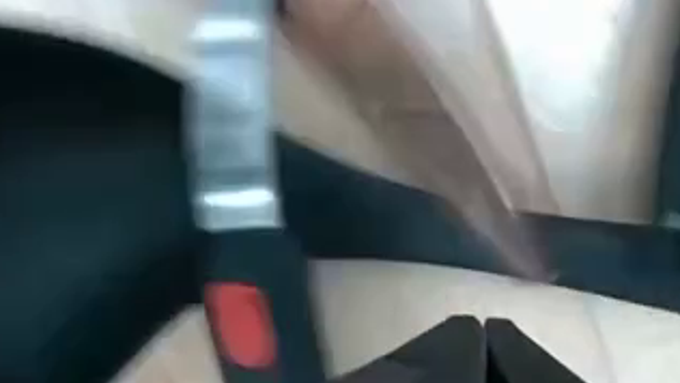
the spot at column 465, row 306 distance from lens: 173 mm
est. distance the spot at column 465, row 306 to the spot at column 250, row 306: 56 mm
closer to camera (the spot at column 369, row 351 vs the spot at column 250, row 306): The spot at column 250, row 306
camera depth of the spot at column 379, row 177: 168 mm
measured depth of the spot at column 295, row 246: 152 mm
